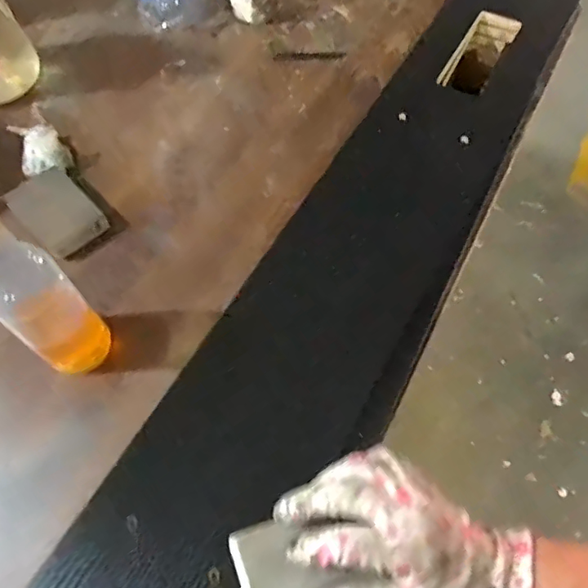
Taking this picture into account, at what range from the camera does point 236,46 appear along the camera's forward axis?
750 millimetres

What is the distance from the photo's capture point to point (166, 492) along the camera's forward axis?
38.7 centimetres

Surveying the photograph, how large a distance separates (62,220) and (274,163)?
0.803 feet

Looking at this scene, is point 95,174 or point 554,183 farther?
point 554,183

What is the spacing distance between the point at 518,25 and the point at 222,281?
0.445 meters

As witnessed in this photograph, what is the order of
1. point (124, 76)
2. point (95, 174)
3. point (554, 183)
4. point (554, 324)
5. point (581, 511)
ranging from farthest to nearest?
point (554, 183), point (554, 324), point (581, 511), point (124, 76), point (95, 174)

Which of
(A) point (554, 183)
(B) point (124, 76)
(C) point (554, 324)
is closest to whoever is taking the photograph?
(B) point (124, 76)

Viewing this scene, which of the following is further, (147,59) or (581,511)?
(581,511)

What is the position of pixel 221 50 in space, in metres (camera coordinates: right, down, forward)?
(-0.094, -0.324, 0.748)

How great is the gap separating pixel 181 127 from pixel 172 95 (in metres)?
0.058

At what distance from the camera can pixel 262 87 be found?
70.8cm

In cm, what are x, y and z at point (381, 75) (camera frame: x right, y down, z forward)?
(11.6, -28.1, 70.8)

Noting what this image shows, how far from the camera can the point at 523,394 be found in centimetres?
131.3

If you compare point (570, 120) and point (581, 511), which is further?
point (570, 120)

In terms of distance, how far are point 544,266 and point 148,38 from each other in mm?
1177

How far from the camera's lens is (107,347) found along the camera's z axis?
53.2 cm

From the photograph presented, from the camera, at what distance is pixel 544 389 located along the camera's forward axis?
1312 mm

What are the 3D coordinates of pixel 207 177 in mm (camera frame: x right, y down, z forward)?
(-100, -135, 648)

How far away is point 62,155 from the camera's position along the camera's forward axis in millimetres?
644

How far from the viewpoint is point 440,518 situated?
0.305m

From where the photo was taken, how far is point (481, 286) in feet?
4.729

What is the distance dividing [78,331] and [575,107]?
5.298 feet

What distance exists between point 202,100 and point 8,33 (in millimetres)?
242
